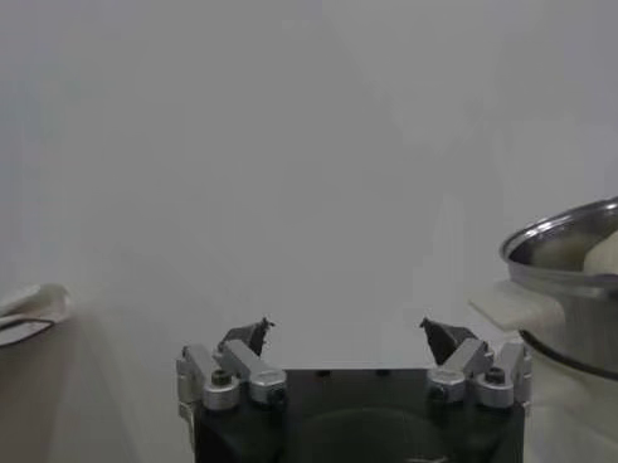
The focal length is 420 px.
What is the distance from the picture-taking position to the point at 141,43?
0.645m

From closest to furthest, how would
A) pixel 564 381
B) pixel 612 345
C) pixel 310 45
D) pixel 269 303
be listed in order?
pixel 612 345, pixel 564 381, pixel 310 45, pixel 269 303

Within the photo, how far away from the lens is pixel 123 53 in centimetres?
64.8

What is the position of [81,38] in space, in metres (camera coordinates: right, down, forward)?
(-0.353, -0.299, 0.650)

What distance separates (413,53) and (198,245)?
452mm

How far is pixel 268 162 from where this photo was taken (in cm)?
65.5

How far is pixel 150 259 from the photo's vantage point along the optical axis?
68.4 cm

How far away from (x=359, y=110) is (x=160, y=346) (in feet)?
1.665

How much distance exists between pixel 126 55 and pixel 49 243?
32.7 cm

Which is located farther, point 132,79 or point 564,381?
point 132,79

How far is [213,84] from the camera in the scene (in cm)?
64.5

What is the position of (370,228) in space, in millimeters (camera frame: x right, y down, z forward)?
(99, -5, 662)

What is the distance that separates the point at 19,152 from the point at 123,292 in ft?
0.908

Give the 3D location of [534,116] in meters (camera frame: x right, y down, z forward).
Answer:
(0.350, -0.179, 0.627)

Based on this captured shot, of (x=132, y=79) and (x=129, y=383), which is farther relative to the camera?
(x=129, y=383)

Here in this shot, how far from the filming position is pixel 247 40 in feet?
2.084

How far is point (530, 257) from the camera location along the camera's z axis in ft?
1.329

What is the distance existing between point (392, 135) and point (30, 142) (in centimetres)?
57.4

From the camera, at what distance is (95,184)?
67.4cm

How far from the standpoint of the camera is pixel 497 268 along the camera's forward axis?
663mm

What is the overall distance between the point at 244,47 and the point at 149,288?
414 mm

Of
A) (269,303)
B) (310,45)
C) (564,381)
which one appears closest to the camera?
(564,381)

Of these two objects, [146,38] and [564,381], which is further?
[146,38]
